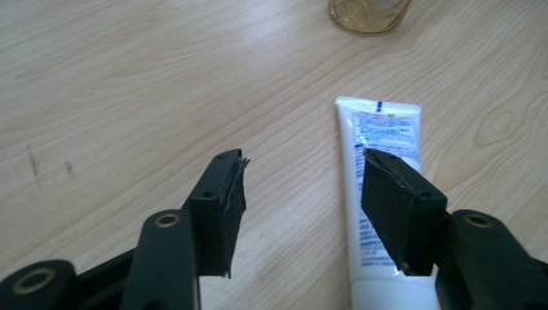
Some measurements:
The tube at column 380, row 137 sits 17.7 cm from the camera.
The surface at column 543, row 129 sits 20.2 cm from the camera.
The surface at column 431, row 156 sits 19.3 cm from the camera.
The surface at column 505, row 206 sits 17.6 cm from the camera.
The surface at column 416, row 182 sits 7.6 cm from the camera.
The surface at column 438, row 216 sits 7.0 cm from the camera.
